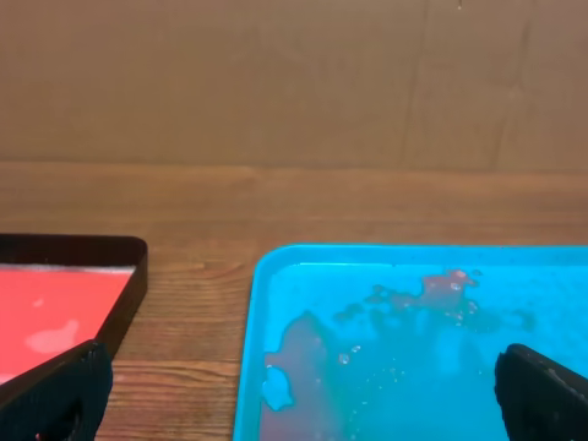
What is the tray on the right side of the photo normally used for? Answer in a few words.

Holding or carrying things

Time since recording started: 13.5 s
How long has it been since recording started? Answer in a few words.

13.5 s

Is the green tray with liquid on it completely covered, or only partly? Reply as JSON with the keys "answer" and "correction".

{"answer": "only partly", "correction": "The tray with liquid on it is blue, not green."}

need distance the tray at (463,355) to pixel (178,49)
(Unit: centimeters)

49.9

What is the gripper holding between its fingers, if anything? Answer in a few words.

Nothing

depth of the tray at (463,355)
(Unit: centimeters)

29.7

